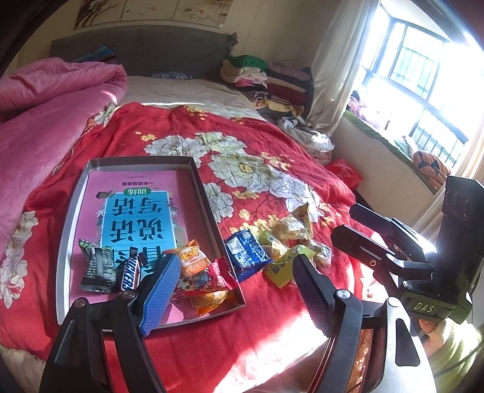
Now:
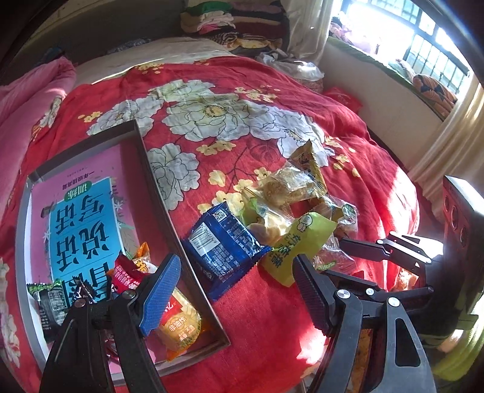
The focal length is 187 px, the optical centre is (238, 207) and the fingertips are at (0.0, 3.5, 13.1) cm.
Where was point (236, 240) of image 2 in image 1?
[254, 251]
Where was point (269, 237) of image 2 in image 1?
[273, 254]
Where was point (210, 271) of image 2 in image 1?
[237, 263]
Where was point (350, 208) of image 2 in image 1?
[327, 249]
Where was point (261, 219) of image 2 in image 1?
[269, 243]
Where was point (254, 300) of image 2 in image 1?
[258, 291]
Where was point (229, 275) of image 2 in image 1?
[247, 270]
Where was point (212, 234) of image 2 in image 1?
[240, 244]
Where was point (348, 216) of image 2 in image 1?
[324, 254]
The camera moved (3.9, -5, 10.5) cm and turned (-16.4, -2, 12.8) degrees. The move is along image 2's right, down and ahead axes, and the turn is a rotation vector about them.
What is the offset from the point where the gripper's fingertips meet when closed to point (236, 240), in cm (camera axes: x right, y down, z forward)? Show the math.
Same point in image 1: (254, 251)
Lens distortion: small
Without the rotation = (254, 251) rotated by (16.4, 2, -12.8) degrees = (263, 192)
Parallax in y = 192 - 240 = -48 px
Pixels from centre = 192 - 207 = -15 px
Depth = (focal length × move down - pixels from centre × move ahead) / parallax = (187 × (-5) - (-15) × 10.5) / (-48) = (-935 - (-157.5)) / (-48) = -777.5 / (-48) = 16.2 cm
Right of the camera = (x - centre x) × depth / focal length = (236 - 238) × 16.2 / 187 = -0.2 cm
Down from the camera = (y - centre y) × depth / focal length = (240 - 207) × 16.2 / 187 = 2.9 cm
Offset = (right, down, depth) - fingertips = (-0.2, 2.9, 16.2) - (0.0, 3.5, 13.1) = (-0.2, -0.6, 3.1) cm
Between the fingers? no
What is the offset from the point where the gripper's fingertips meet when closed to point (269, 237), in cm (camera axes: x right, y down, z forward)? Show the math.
Same point in image 1: (273, 254)
Lens distortion: small
Without the rotation = (273, 254) rotated by (16.4, 2, -12.8) degrees = (282, 191)
Parallax in y = 191 - 237 = -46 px
Pixels from centre = 191 - 207 = -16 px
Depth = (focal length × move down - pixels from centre × move ahead) / parallax = (187 × (-5) - (-16) × 10.5) / (-46) = (-935 - (-168)) / (-46) = -767 / (-46) = 16.7 cm
Right of the camera = (x - centre x) × depth / focal length = (269 - 238) × 16.7 / 187 = 2.8 cm
Down from the camera = (y - centre y) × depth / focal length = (237 - 207) × 16.7 / 187 = 2.7 cm
Offset = (right, down, depth) - fingertips = (2.8, 2.7, 16.7) - (0.0, 3.5, 13.1) = (2.8, -0.8, 3.6) cm
Between the fingers? no
